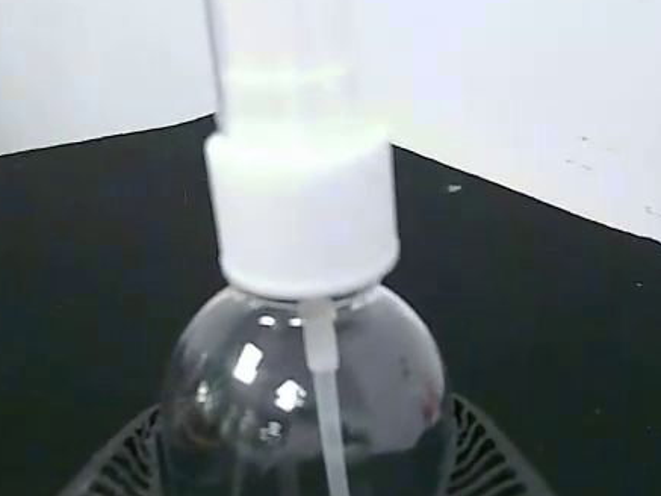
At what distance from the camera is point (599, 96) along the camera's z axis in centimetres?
36.5

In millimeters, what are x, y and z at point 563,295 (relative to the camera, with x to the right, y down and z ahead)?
(87, 18, 255)

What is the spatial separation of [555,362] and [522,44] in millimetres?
224

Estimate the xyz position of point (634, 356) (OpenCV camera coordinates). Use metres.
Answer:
(0.101, 0.036, 0.227)

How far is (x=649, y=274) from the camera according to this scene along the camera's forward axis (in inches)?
10.66

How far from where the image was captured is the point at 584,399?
0.207 meters

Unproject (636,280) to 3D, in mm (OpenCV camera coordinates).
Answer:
(118, 13, 267)

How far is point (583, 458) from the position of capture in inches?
7.32

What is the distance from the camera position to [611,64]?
1.166ft

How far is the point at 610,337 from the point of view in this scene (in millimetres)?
234

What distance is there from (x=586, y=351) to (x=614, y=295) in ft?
0.131

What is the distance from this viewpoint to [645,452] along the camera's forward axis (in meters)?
0.190

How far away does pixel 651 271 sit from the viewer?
0.273 meters

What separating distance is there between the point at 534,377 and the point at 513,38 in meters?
0.236

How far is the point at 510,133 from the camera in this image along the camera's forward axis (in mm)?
405

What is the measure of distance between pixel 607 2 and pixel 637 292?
0.163 m

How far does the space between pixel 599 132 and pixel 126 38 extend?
497mm
